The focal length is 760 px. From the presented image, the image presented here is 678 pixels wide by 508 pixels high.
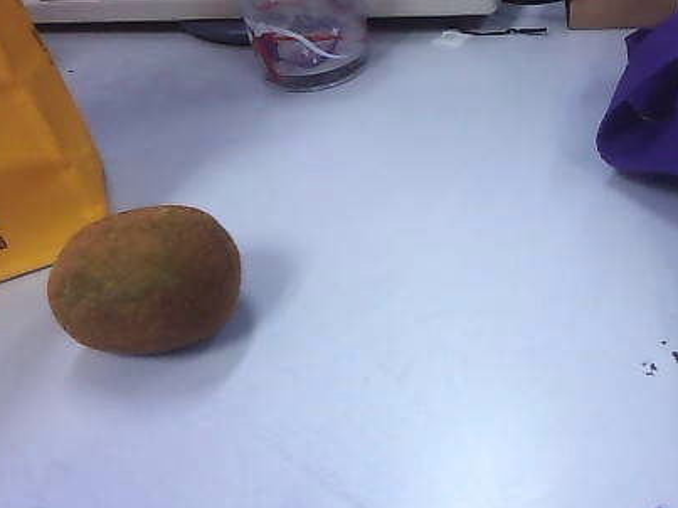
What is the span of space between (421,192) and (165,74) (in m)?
0.25

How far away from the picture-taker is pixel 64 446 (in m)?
0.29

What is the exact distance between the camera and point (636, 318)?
0.917 feet

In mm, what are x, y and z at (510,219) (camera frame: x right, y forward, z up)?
(78, 341, 16)

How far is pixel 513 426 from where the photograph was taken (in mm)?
255

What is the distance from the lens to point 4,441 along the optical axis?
0.30 meters

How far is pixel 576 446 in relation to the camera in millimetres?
244

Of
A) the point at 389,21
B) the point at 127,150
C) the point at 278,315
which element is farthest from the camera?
the point at 389,21

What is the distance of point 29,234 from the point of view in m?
0.38

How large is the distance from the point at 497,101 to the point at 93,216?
0.22 meters

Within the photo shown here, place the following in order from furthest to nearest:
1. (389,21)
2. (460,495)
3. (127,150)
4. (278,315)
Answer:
(389,21) → (127,150) → (278,315) → (460,495)

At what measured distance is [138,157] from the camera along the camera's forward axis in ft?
1.50

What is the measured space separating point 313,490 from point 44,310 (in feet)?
0.56

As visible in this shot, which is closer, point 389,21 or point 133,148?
point 133,148

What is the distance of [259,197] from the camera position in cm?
39.7

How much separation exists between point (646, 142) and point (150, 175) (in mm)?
263

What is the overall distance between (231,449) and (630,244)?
178mm

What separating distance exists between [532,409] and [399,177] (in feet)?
0.53

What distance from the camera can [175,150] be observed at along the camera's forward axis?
0.45 metres

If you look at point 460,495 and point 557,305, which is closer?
point 460,495

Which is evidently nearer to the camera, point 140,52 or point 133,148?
point 133,148

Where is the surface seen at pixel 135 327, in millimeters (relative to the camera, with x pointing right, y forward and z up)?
(-75, 295, -27)

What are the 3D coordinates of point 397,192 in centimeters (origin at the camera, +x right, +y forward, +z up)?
(2.9, 37.6, 3.0)
